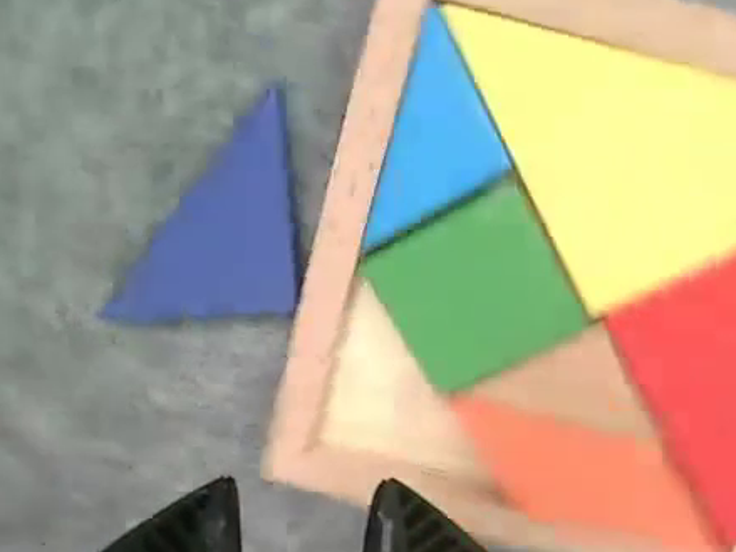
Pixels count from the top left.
**Question:** Taking the green square @ (478, 296) as the fixed target, in which direction, right or left, must the yellow triangle @ (658, 165) travel within the frame?
**Answer:** left

**Question:** The blue triangle @ (445, 150) stays where it is. Does the yellow triangle @ (658, 165) need to be moved left or right to reach it?
**Answer:** left

**Question:** To get the yellow triangle @ (658, 165) to the green square @ (478, 296), which way does it have to go in the frame: down or up?
**Answer:** down

**Question:** Is the green square @ (478, 296) narrow enough to be grasped by fingers that can open only to 3.1 inches? (Y/N)
**Answer:** Y

**Question:** Relative to the photo, should the blue triangle @ (445, 150) be pushed down or up so it arrives at the green square @ (478, 296)?
**Answer:** down

